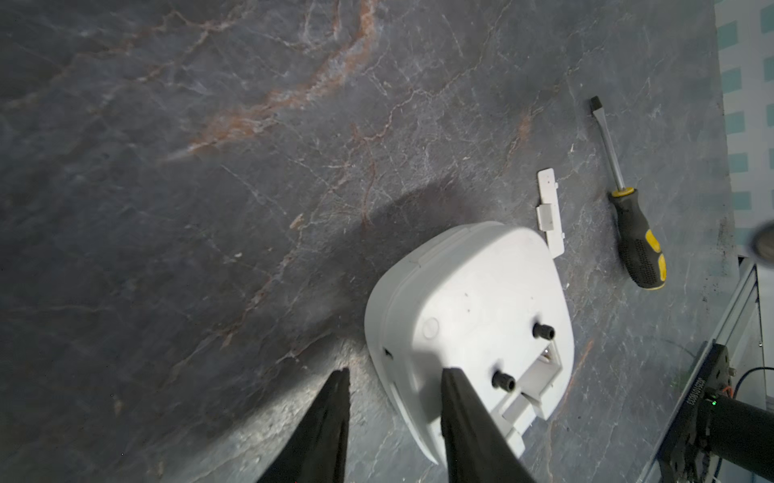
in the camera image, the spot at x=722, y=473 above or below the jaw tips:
Below
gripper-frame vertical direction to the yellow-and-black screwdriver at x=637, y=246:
Down
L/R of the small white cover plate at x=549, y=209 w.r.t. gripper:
Right
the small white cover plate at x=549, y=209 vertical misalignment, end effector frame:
Up by 2.2cm
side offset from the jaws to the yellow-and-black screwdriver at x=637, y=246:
Right by 20.1cm
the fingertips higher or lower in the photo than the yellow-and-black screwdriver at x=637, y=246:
Lower
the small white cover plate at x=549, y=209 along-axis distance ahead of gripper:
10.3cm
